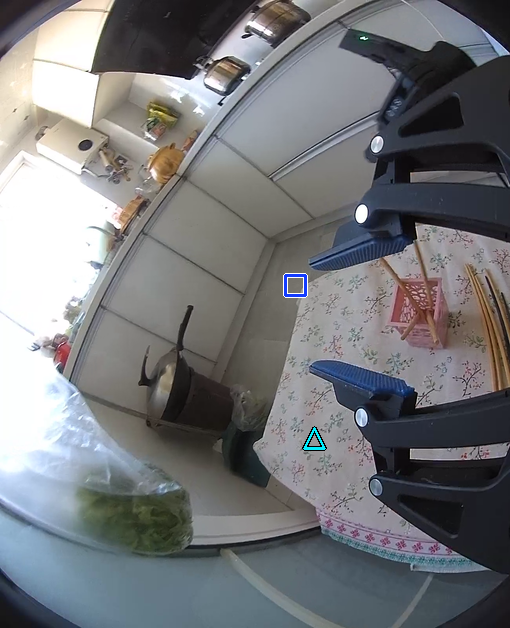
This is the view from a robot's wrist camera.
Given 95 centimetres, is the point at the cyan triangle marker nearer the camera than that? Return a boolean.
True
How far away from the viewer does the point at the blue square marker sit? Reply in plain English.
Along the camera's viewing axis, the point at the blue square marker is 118 centimetres out.
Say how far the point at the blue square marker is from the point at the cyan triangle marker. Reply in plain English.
The distance from the point at the blue square marker to the point at the cyan triangle marker is 86 centimetres.
